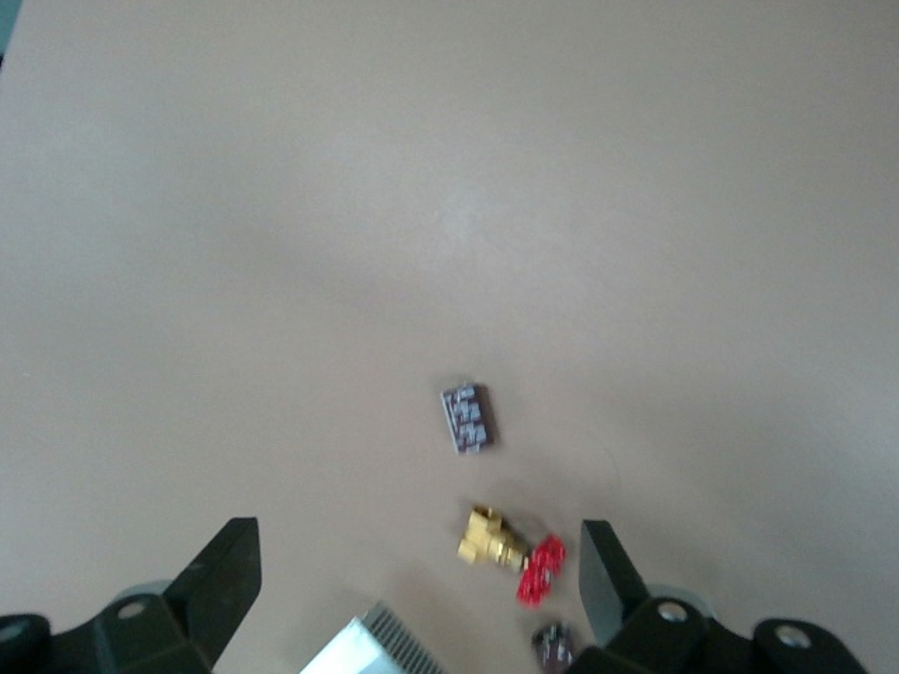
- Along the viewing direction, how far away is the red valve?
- 0.366m.
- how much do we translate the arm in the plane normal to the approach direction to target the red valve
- Right: 0.071m, down: 0.103m.
